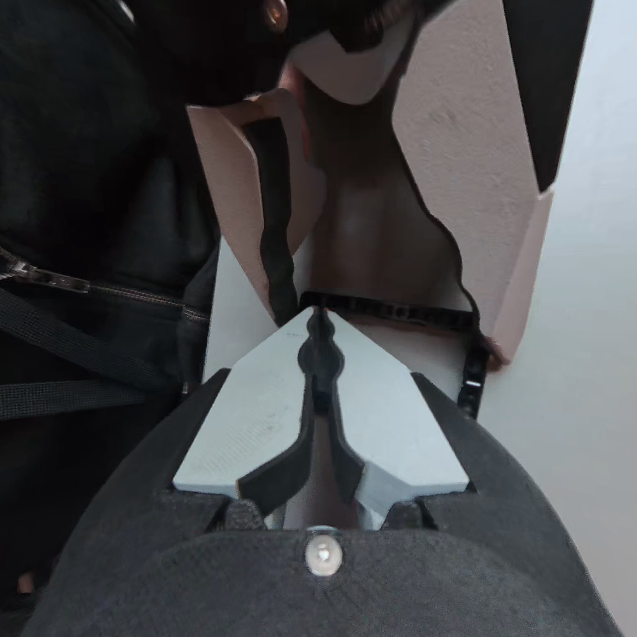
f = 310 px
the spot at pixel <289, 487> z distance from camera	70mm
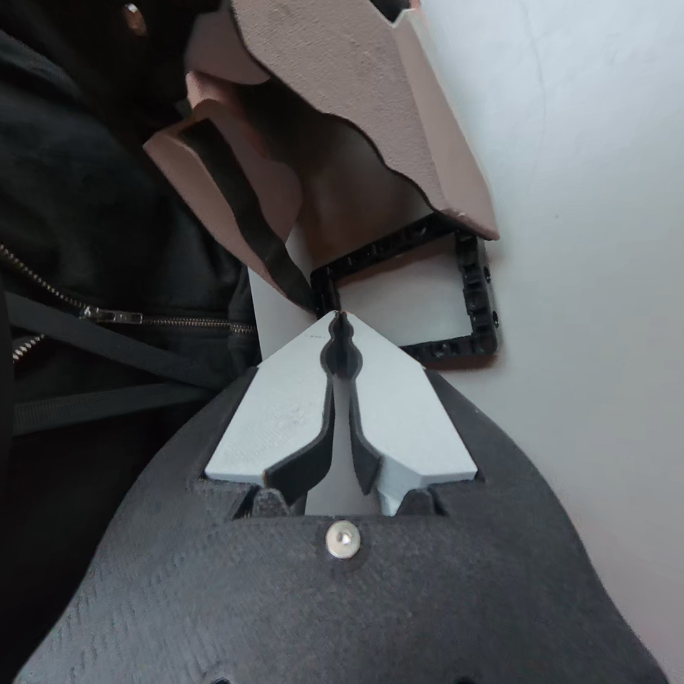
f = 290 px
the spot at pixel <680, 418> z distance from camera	80mm
